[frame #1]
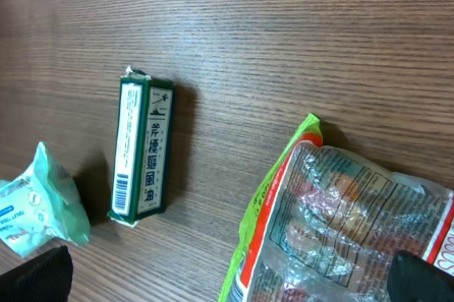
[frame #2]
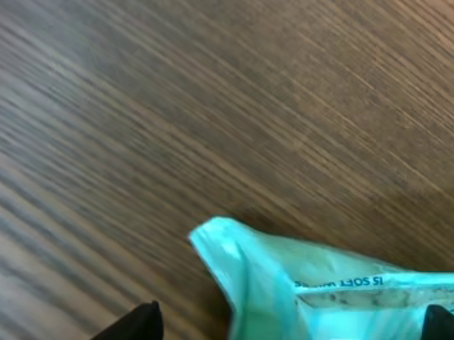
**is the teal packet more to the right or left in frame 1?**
Left

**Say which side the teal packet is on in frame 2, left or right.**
Right

